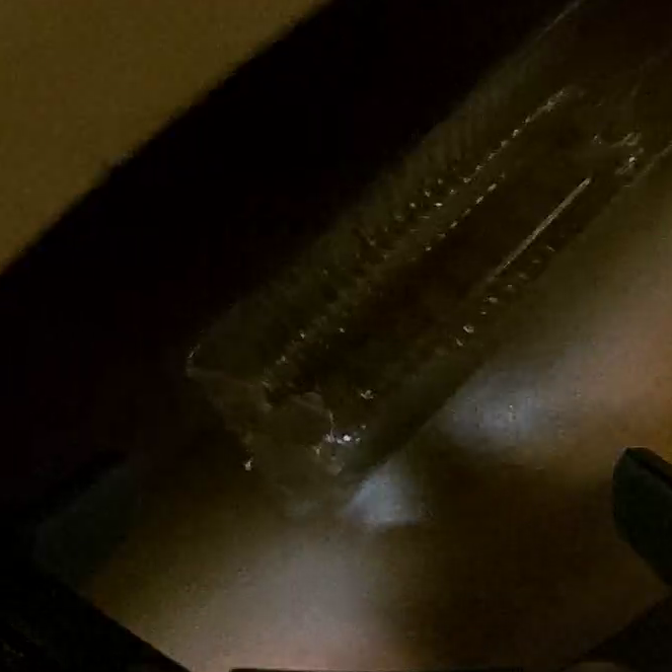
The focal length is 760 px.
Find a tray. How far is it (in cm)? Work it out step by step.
Location: (447, 253)
Endpoints: (389, 173), (514, 299)
Size in the image = sqrt((514 - 389)^2 + (299 - 173)^2) = 177 px
True size ≈ 5.7 cm
Distance = focal length * true size / size in the image = 760 * 5.7 / 177 = 24.5 cm
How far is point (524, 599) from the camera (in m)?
0.219
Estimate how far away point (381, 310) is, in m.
0.237
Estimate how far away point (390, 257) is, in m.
0.239
